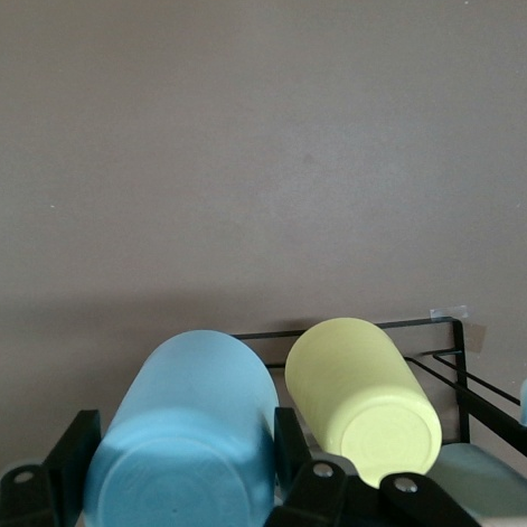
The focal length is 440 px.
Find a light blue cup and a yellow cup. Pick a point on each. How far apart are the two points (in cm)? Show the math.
Light blue cup: pixel (182, 459), depth ≈ 12.9 cm
Yellow cup: pixel (366, 410), depth ≈ 20.9 cm
Offset across the image ≈ 8.4 cm
Depth offset = 20.9 − 12.9 = 8.0 cm
Straight-line distance = √(offset across the image² + depth offset²) = √(8.4² + 8.0²) = 11.6 cm
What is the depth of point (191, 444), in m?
0.13
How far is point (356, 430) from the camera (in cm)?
21.0
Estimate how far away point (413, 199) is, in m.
0.36
